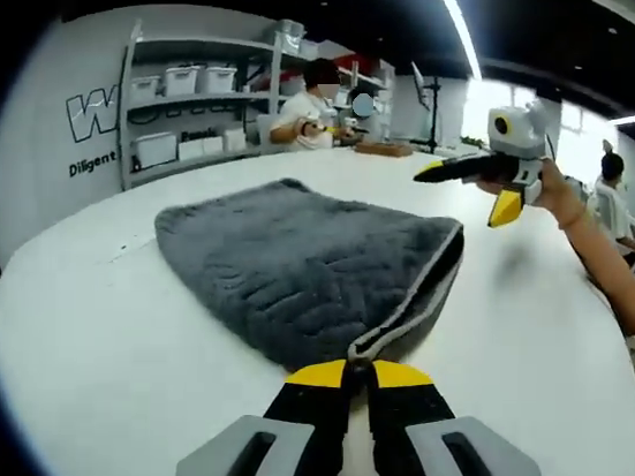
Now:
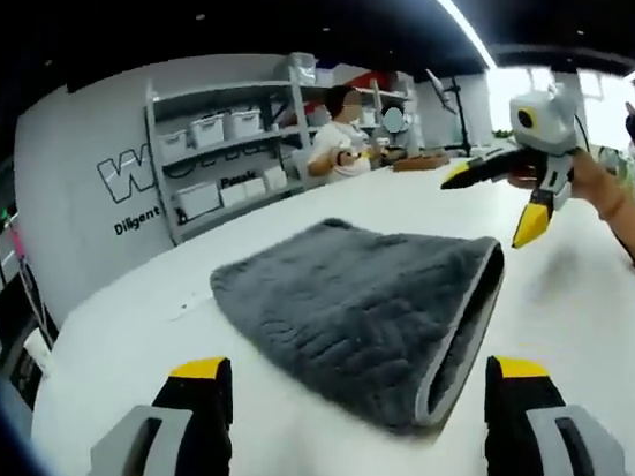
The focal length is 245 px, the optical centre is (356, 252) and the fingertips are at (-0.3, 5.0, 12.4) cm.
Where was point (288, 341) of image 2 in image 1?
[234, 288]
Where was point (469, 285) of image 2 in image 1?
[432, 256]
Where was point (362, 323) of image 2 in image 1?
[320, 276]
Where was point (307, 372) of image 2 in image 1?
[251, 326]
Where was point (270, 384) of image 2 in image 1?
[209, 336]
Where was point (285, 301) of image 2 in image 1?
[234, 246]
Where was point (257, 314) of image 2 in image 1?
[202, 257]
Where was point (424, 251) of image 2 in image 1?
[386, 221]
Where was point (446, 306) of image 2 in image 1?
[407, 273]
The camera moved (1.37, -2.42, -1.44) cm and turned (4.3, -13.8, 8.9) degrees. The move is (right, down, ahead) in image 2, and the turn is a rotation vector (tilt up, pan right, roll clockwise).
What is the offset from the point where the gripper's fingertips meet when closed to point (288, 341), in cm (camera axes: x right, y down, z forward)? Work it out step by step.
In image 1: (234, 288)
Lens distortion: too large to triangulate
Depth by eye ~ 18.4 cm
Right of the camera ~ -5.5 cm
Down from the camera ~ 7.2 cm
From the fingertips = (right, down, depth) - fingertips = (-5.5, 7.2, 18.4) - (-0.3, 5.0, 12.4) = (-5.2, 2.2, 6.0) cm
Would closing now pinch that exact spot? no
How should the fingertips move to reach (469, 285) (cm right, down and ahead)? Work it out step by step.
In image 1: (432, 256)
Lens distortion: too large to triangulate
Depth by eye ~ 20.3 cm
Right of the camera ~ 10.2 cm
Down from the camera ~ 2.9 cm
From the fingertips = (right, down, depth) - fingertips = (10.2, 2.9, 20.3) - (-0.3, 5.0, 12.4) = (10.5, -2.1, 7.9) cm
Would closing now pinch that exact spot? no
